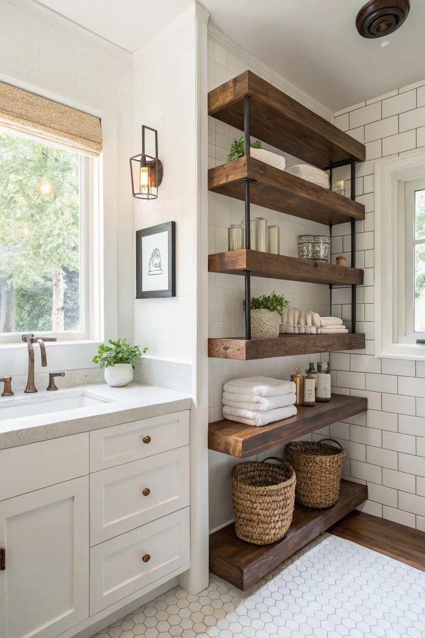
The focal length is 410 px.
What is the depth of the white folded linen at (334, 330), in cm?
236.9
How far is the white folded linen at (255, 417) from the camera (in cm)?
190.1
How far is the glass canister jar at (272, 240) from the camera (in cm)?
201.8
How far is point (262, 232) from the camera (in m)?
1.947
